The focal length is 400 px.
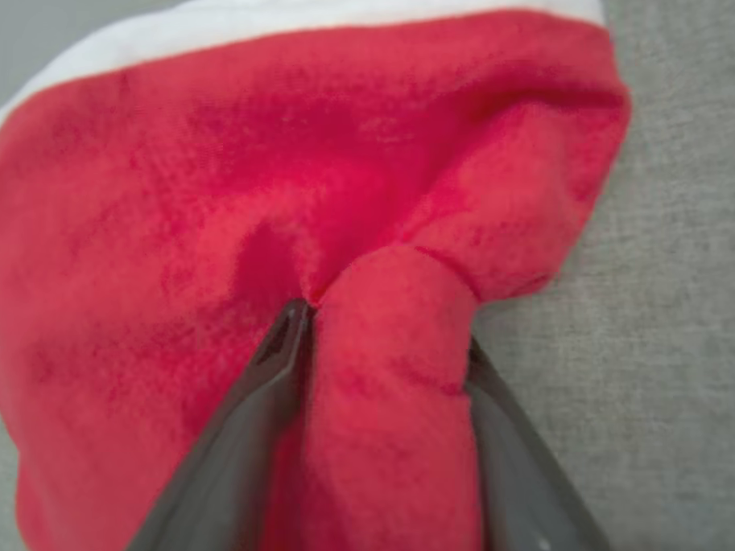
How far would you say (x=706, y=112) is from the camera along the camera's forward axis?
3.88 inches

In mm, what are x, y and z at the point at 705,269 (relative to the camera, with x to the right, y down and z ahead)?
(76, -1, 91)

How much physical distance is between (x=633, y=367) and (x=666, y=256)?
27mm

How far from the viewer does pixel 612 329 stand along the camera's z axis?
0.10 metres

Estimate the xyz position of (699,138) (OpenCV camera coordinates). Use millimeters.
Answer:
(81, -33, 98)

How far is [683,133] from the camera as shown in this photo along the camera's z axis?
99mm

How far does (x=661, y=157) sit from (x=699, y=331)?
0.04 metres

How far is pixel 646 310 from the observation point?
9.3cm

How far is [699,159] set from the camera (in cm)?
9.7

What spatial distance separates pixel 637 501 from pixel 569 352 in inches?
1.32

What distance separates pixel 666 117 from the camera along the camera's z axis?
0.334ft

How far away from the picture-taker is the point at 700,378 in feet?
0.28

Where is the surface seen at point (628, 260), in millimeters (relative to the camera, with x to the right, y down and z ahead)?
(62, -4, 97)

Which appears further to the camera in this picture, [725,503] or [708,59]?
[708,59]

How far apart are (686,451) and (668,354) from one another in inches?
0.80

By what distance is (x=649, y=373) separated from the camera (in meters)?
0.09

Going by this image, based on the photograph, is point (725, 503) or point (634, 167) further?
point (634, 167)

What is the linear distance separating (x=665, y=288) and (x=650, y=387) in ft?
0.07

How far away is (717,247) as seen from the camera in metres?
0.09
